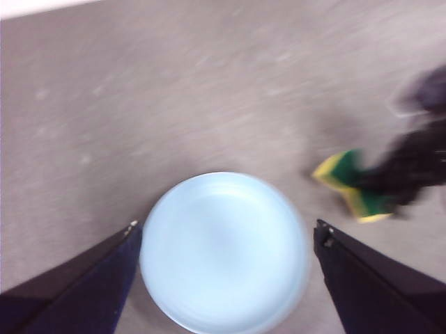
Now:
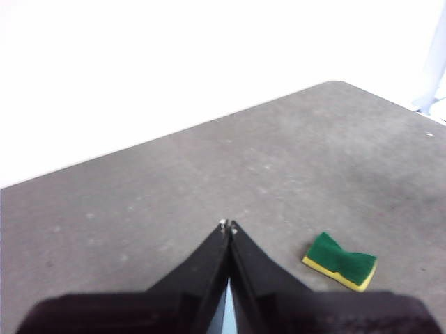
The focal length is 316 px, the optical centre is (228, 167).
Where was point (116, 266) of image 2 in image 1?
[73, 170]
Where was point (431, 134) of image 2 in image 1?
out of view
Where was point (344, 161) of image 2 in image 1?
[381, 63]
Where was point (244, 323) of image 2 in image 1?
on the gripper
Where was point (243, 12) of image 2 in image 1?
out of view
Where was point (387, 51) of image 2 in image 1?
out of view
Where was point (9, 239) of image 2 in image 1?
out of view
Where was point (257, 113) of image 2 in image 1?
out of view
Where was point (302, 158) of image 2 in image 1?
[328, 52]
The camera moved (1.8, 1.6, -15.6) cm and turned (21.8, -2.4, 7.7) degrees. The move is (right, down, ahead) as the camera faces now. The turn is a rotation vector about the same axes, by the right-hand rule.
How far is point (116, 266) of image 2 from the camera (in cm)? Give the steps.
In image 1: (73, 170)
Lens distortion: small
Corrected for the turn = (73, 170) rotated by (-21.8, 2.4, -7.7) degrees = (86, 318)
Shift in y = 318 − 266 = 52 px
Pixels from centre = 318 − 167 = 151 px
Depth = (focal length × move down − pixels from centre × move ahead) ÷ shift = (316 × 1.6 − 151 × (-15.6)) ÷ 52 = (505.6 − (-2355.6)) ÷ 52 = 2861.2 ÷ 52 = 55.0 cm
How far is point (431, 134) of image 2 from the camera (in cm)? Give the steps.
In image 1: out of view, so can't triangulate
Depth ≈ 88.5 cm
